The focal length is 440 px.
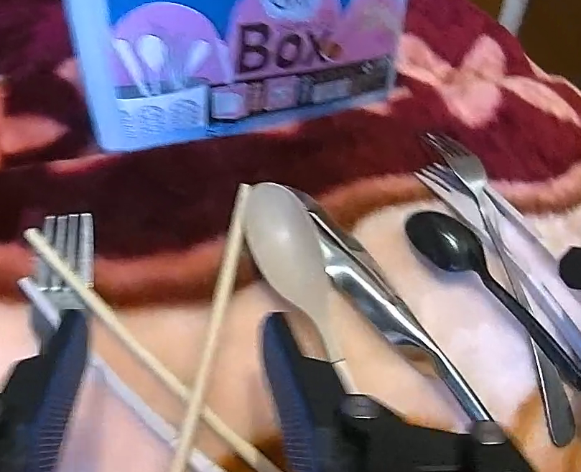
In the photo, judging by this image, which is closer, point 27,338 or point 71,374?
point 71,374

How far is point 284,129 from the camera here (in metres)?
0.232

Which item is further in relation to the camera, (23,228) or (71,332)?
(23,228)

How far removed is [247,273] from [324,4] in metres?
0.133

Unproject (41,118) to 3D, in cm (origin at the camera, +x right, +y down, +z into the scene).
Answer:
(-14.4, -6.9, 22.4)

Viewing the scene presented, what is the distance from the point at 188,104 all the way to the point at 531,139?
0.223 meters

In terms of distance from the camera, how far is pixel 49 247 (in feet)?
0.523

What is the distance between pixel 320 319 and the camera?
159mm

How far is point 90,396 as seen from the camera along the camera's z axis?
135 mm

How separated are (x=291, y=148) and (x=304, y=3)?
2.87 inches

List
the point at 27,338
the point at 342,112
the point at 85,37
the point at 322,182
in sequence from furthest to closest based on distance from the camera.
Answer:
the point at 342,112
the point at 322,182
the point at 85,37
the point at 27,338

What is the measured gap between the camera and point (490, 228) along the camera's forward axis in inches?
8.07

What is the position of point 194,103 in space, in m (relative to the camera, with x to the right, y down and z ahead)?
(-0.045, -0.064, 0.205)

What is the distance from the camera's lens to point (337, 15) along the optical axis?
0.670 feet

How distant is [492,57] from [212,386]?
364mm

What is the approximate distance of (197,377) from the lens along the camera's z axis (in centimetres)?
14.3

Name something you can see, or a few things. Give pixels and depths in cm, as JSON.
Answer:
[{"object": "crossed chopsticks", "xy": [211, 326], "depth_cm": 15.5}]

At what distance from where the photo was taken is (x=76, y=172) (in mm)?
193
